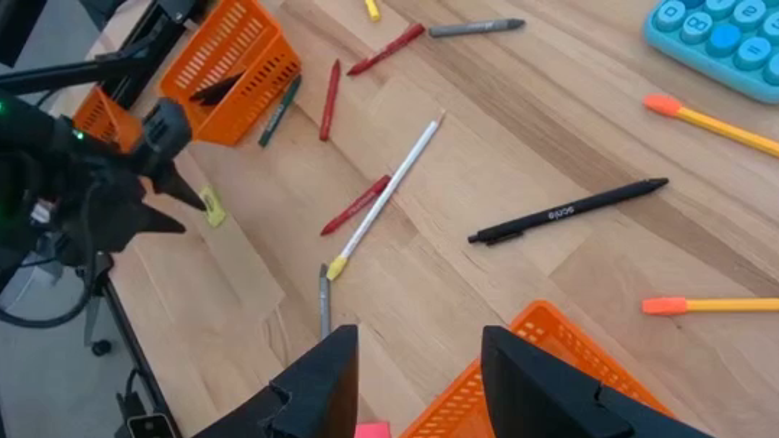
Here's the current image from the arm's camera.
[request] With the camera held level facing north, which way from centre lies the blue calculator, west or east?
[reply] East
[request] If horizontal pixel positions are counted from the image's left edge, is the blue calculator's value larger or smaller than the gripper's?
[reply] Larger
